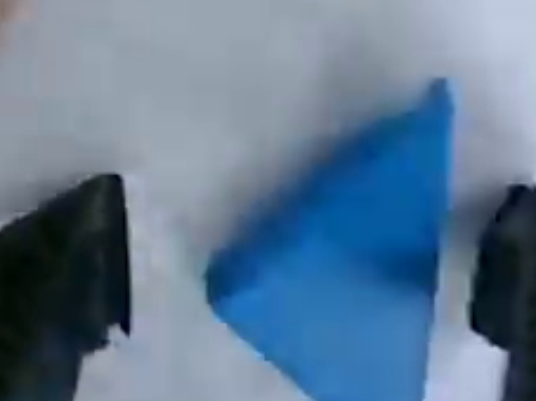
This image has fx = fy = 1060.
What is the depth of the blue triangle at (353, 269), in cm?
11.4
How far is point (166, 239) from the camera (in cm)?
12.0
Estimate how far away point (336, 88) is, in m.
0.11
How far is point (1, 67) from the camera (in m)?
0.11
